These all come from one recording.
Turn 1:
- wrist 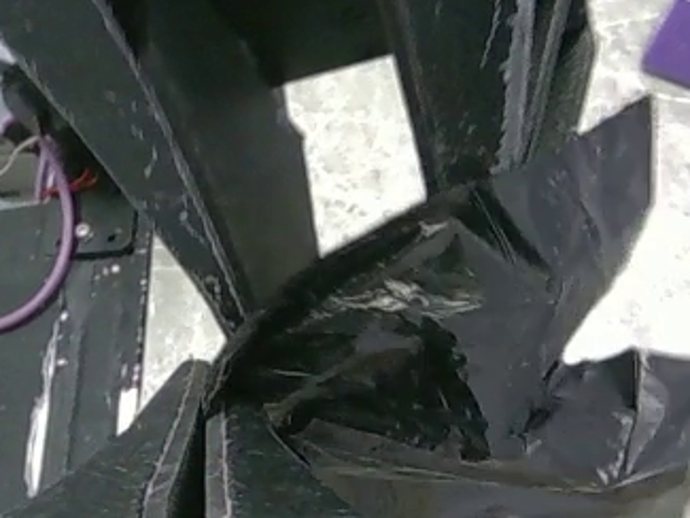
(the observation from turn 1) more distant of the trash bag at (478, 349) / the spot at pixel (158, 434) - The trash bag at (478, 349).
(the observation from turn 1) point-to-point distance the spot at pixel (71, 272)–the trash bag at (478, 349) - 50.6 centimetres.
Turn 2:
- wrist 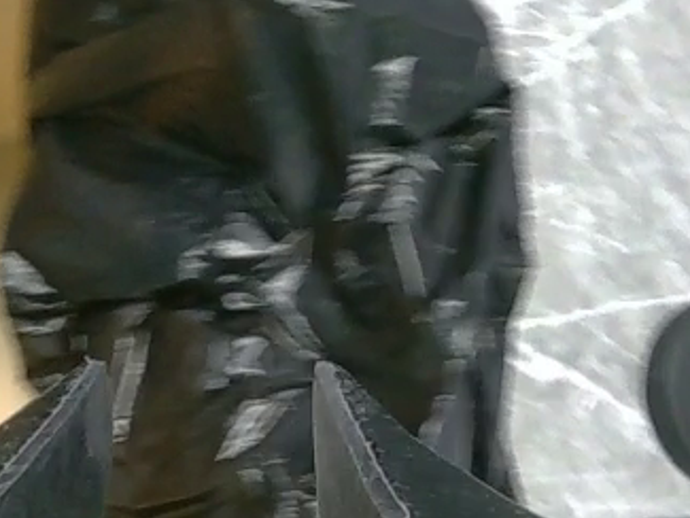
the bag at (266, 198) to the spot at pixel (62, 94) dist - 6.6 centimetres.
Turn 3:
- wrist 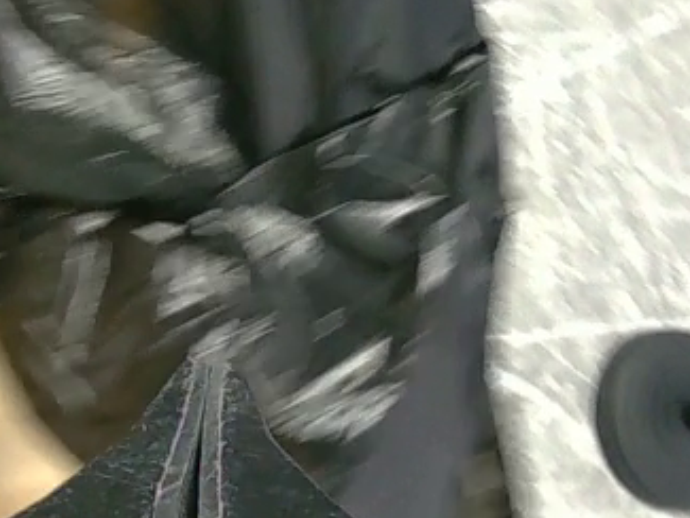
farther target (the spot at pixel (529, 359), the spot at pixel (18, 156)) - The spot at pixel (529, 359).
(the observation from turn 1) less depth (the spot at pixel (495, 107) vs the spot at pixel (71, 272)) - The spot at pixel (495, 107).
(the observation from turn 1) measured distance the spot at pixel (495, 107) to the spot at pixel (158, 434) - 6.1 centimetres.
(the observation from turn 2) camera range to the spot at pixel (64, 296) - 19.1 centimetres.
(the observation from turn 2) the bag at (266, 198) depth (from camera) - 18.6 centimetres.
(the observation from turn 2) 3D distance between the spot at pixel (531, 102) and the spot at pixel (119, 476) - 40.4 centimetres.
